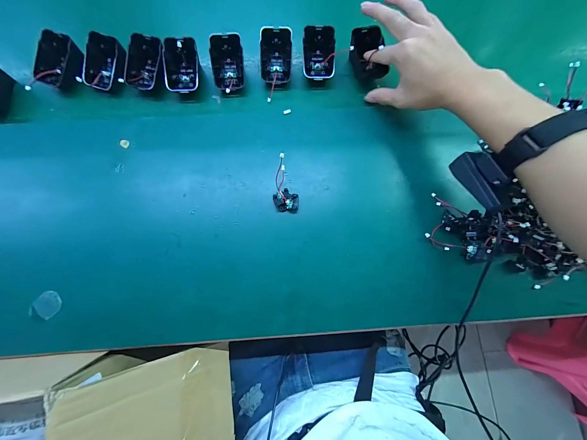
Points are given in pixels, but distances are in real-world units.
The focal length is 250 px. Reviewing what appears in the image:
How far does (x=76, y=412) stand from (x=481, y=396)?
124.8 cm

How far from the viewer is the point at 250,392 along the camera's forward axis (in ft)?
1.279

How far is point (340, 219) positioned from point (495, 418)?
1134 mm

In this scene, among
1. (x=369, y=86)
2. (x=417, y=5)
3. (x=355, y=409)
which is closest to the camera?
(x=417, y=5)

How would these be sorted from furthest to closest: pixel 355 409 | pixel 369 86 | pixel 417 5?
pixel 369 86 → pixel 355 409 → pixel 417 5

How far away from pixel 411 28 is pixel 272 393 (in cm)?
51.3

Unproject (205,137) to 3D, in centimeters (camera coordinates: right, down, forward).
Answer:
(-12.2, -11.4, 35.0)

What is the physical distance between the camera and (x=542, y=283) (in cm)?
31.6

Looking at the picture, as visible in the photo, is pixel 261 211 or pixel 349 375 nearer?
pixel 261 211

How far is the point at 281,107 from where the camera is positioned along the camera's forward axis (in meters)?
0.364

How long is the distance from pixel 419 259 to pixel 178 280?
305mm

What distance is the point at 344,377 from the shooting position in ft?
1.264

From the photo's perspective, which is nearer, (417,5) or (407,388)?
(417,5)

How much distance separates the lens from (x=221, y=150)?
0.344 meters

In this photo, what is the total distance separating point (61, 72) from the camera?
1.153ft

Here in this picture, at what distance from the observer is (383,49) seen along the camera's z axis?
12.33 inches

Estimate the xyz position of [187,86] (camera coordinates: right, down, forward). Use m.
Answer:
(-0.151, -0.190, 0.360)

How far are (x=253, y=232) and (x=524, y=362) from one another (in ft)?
3.873

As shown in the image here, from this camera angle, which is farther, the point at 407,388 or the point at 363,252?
the point at 407,388

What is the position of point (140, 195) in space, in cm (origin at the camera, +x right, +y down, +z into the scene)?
(-20.6, -3.4, 34.0)

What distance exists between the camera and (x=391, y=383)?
0.388 metres

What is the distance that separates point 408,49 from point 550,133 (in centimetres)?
16.1

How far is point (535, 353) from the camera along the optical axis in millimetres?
874
